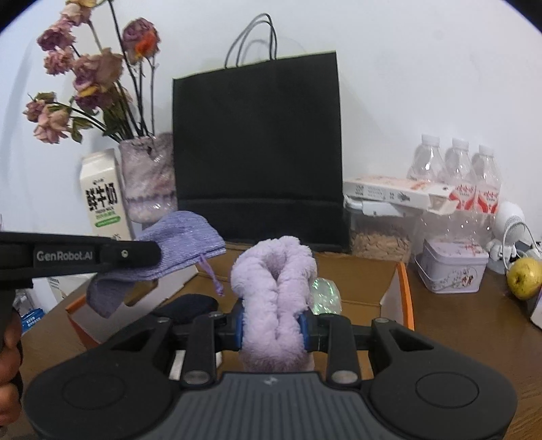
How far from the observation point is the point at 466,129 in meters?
0.32

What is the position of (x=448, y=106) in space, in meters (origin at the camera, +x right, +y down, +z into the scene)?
(0.314, -0.245, 0.314)

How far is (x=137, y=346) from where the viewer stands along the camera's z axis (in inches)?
2.84

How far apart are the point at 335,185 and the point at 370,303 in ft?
0.53

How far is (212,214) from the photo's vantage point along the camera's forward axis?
37.7 centimetres

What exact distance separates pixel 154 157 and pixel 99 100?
13.8 cm

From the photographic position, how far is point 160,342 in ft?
0.23

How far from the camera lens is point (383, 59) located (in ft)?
1.03

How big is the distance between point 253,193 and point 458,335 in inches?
13.25

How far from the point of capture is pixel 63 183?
58.3 centimetres

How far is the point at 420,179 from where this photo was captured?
354 millimetres

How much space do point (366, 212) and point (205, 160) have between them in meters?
0.24

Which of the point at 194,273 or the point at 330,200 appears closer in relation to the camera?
the point at 330,200

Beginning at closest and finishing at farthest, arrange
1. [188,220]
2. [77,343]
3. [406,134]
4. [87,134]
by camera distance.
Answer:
[188,220] < [77,343] < [406,134] < [87,134]

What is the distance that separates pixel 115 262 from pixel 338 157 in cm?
26.7

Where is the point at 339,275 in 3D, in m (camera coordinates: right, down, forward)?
(0.086, 0.040, 0.311)

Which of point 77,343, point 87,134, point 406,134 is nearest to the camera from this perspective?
point 77,343

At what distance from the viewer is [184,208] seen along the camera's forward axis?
388 millimetres

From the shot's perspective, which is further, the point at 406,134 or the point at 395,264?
the point at 406,134

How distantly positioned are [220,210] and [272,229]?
8.4 cm

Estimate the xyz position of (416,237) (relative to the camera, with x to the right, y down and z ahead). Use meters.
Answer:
(0.231, -0.011, 0.355)

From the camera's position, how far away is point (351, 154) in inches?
15.80

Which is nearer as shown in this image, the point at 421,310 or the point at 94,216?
the point at 421,310
